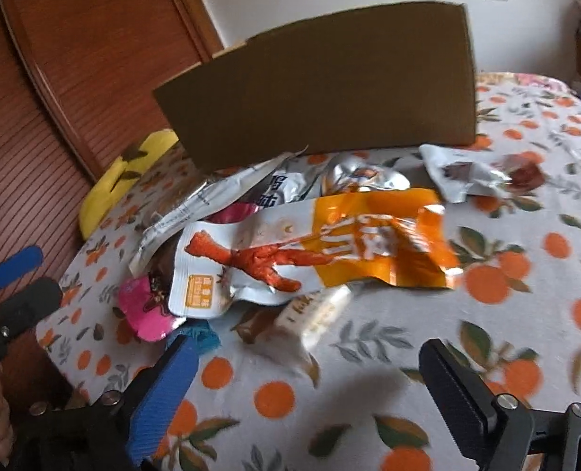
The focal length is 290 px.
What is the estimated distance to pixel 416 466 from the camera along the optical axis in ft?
0.260

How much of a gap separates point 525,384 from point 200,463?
0.157 metres

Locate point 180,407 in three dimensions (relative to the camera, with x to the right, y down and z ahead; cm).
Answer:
(-6.3, 9.4, 13.4)

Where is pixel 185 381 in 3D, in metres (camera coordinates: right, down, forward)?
(-0.041, 0.054, 0.095)

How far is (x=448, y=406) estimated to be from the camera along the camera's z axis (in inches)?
2.81

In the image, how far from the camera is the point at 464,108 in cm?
18.6

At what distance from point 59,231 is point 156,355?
0.730 metres

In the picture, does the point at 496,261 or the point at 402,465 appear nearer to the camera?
the point at 402,465

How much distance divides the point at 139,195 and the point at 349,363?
1.269 feet

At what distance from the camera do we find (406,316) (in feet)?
0.429

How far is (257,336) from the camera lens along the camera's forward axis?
153 millimetres

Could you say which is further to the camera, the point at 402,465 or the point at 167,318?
the point at 167,318

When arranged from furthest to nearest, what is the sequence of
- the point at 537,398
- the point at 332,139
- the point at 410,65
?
the point at 332,139
the point at 410,65
the point at 537,398

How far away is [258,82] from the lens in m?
0.228

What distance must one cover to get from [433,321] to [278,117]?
0.213 metres

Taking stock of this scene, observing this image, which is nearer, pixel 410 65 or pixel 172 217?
pixel 410 65

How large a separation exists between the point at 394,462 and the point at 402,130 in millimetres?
234

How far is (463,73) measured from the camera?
16.5 cm

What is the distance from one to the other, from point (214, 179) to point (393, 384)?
24.8cm

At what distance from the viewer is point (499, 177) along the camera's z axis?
15.5 centimetres

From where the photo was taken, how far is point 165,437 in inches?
4.78

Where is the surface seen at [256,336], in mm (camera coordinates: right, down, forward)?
(-19, 55, 154)

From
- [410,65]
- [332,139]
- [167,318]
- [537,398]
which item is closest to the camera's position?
[537,398]
